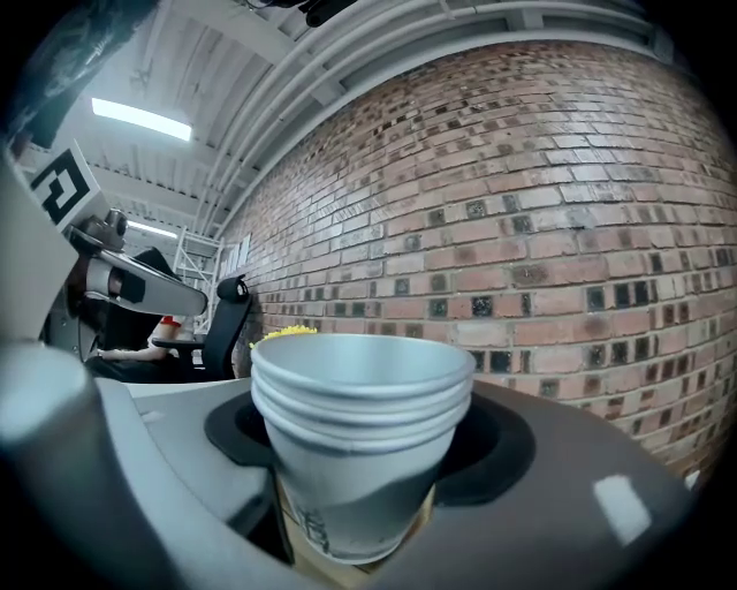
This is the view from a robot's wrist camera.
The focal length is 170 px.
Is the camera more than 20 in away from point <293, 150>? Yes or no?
yes
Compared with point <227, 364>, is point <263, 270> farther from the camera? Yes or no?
yes
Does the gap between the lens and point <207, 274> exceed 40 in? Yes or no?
yes
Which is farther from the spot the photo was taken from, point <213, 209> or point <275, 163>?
point <213, 209>
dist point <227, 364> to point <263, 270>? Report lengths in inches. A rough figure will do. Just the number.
23
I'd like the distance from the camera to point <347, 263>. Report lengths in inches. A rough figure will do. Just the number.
22
